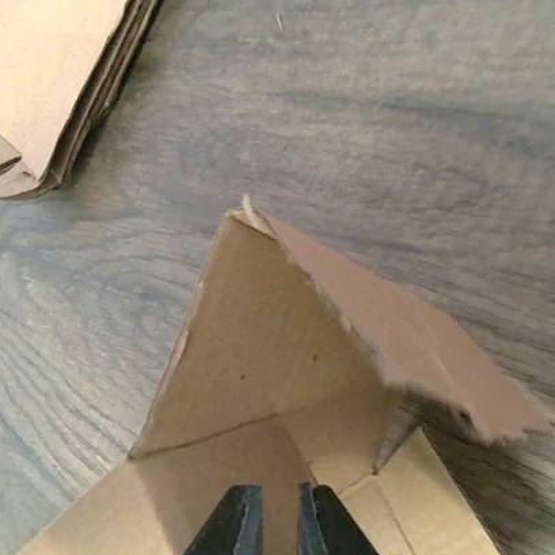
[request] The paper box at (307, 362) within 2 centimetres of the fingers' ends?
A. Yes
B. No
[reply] B
